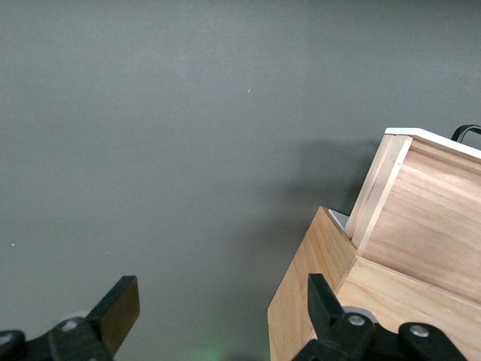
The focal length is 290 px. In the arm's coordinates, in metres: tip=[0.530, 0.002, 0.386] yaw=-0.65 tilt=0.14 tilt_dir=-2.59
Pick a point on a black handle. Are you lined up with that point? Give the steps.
Black handle: pixel (458, 135)
Where the gripper would land: (248, 170)
Error right in the picture: about 0.284 m
Error up in the picture: about 0.070 m
Picture right, in the arm's axes = (cos(yaw), sin(yaw)) = (cos(-0.65), sin(-0.65)) = (0.796, -0.605)
Picture up, in the arm's axes = (-sin(yaw), cos(yaw)) = (0.605, 0.796)
Move = error right * picture right + error up * picture up = 0.284 * (0.796, -0.605) + 0.070 * (0.605, 0.796) = (0.268, -0.116) m
Target = tip + move = (0.530, 0.002) + (0.268, -0.116) = (0.798, -0.114) m
Distance to move = sqrt(0.268^2 + (-0.116)^2) = 0.292 m
Lined up (within 0.02 m)? 0.292 >= 0.02, so no
